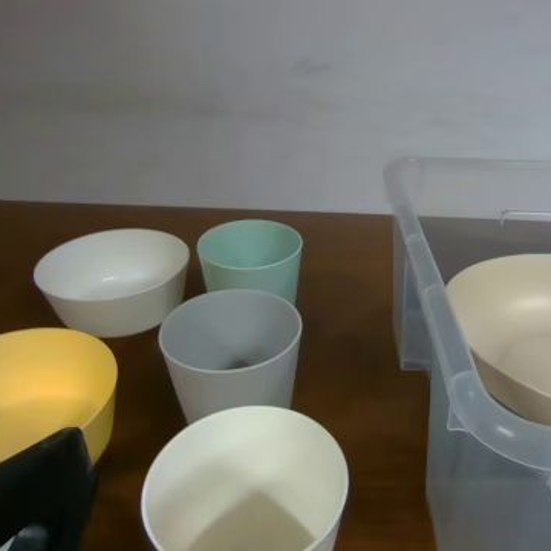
[request] So is the white cup near (245, 473) left of the fingers, or right of them? Answer in JSON.
[reply] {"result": "left"}
[request] What vertical offset, in the gripper frame, lies between the white cup near (245, 473) and the gripper's approach axis? Report lengths in millimeters. Answer in JSON. Use signs: + is up.
[reply] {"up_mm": -112}
[request] What is the distance between the camera and the white cup near (245, 473)? Report lengths in millimeters. Answer in JSON.
[reply] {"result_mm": 231}
